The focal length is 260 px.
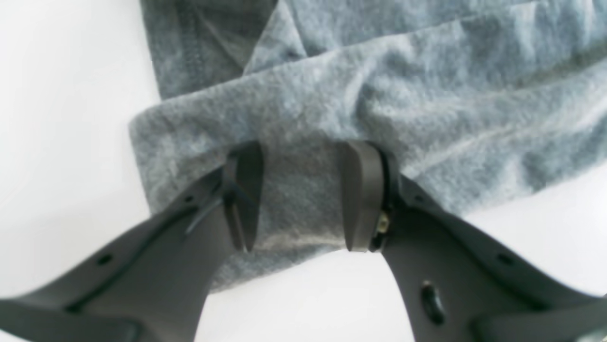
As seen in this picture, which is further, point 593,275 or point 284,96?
point 593,275

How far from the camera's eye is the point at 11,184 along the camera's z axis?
0.367 ft

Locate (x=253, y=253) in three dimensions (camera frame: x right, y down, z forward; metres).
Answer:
(-0.024, 0.034, 0.112)

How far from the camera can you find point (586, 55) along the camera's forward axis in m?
0.103

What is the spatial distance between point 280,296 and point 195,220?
7.3 cm

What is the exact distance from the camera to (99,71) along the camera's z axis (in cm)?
10.3

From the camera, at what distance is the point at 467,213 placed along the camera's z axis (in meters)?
0.114

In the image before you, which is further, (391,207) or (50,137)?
(50,137)

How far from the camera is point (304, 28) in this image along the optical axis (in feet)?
0.311

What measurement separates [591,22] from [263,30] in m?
0.130

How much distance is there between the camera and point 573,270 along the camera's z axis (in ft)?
0.426

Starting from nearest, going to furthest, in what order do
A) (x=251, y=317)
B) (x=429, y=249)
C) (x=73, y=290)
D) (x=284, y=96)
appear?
(x=73, y=290), (x=429, y=249), (x=284, y=96), (x=251, y=317)

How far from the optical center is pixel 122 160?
110 mm

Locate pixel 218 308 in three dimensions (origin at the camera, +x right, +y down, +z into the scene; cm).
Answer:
(-4.4, 6.6, 12.6)

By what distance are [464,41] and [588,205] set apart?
0.349 feet

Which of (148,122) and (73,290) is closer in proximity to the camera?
(73,290)

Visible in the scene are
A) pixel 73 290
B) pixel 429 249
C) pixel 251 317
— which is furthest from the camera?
pixel 251 317

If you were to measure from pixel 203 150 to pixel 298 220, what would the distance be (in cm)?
4.7

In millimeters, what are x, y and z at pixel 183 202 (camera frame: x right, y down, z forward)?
(-38, 9, 77)

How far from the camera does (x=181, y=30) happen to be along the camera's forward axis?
10.0 centimetres

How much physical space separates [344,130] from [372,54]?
0.099ft

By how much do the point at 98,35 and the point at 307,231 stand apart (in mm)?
113

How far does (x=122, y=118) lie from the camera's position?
0.106 metres
